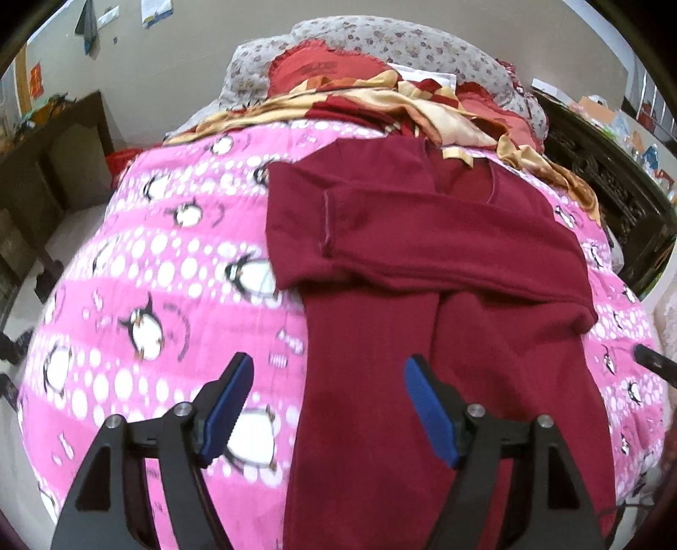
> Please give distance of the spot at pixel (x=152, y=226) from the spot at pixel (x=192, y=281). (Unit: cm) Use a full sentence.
In the real scene, the spot at pixel (x=152, y=226) and the spot at pixel (x=192, y=281) are separated by 9.4 centimeters, point to point.
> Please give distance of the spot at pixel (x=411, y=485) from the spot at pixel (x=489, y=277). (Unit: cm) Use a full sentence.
In the real scene, the spot at pixel (x=411, y=485) and the spot at pixel (x=489, y=277) are separated by 18.3 centimeters, point to point.
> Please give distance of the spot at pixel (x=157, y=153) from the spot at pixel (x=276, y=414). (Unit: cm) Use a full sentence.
In the real scene, the spot at pixel (x=157, y=153) and the spot at pixel (x=276, y=414) are separated by 41.6 centimeters, point to point.
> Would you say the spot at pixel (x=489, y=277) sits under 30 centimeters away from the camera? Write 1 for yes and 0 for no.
1
